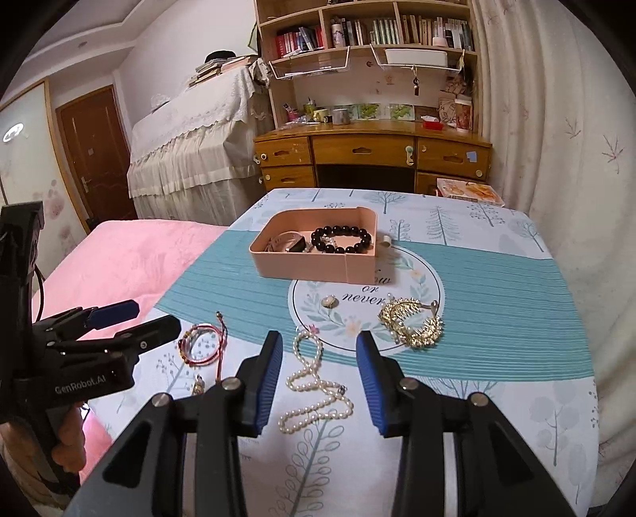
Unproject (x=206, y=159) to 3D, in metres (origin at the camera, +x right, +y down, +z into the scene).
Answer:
(-0.671, -0.681, 1.224)

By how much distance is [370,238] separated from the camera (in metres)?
0.378

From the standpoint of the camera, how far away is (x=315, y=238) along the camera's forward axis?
378 millimetres

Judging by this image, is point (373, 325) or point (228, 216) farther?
point (228, 216)

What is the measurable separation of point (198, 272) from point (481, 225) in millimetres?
534

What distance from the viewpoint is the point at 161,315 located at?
1.065 ft

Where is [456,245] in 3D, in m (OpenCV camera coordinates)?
(0.226, -0.046, 0.352)

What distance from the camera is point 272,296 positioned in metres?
0.324

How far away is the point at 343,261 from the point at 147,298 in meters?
0.590

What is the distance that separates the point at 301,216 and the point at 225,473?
40.5 centimetres

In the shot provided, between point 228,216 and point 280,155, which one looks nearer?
point 280,155

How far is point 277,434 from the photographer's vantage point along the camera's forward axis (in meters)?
0.186

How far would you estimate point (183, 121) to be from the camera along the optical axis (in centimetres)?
124.5

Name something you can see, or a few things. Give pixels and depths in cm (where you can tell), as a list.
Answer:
- pink tray (314, 263): 31.4 cm
- watch-like band (288, 243)
- gold leaf-shaped hairpiece (413, 324): 25.7 cm
- pearl necklace (314, 384)
- black bead bracelet (342, 239)
- table (497, 286): 27.4 cm

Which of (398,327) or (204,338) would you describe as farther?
(204,338)

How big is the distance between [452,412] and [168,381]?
11.72 inches

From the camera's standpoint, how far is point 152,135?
141.9 centimetres

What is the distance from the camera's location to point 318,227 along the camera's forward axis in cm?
42.3
